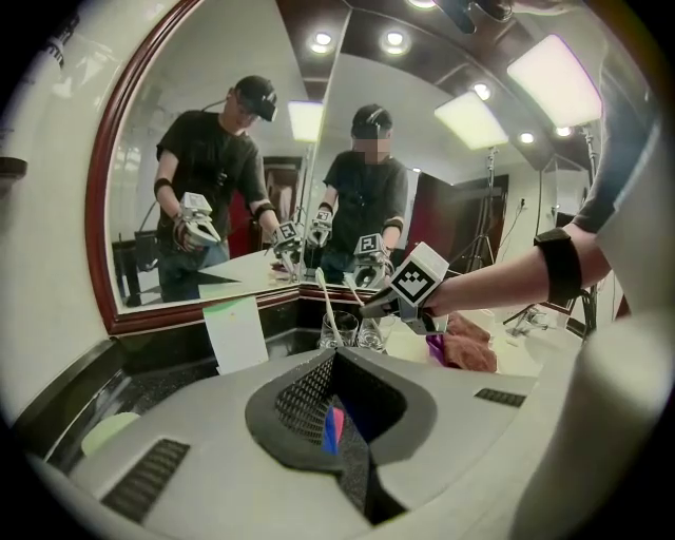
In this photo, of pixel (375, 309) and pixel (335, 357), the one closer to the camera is pixel (335, 357).
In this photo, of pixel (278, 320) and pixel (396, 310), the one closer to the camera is pixel (396, 310).
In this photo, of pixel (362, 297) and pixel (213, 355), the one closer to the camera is pixel (213, 355).
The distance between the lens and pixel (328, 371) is 9.1 centimetres.
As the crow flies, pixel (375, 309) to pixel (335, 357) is 23.3 centimetres.
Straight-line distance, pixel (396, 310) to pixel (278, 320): 26.3 centimetres.
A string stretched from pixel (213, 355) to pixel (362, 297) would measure 36.2 centimetres.
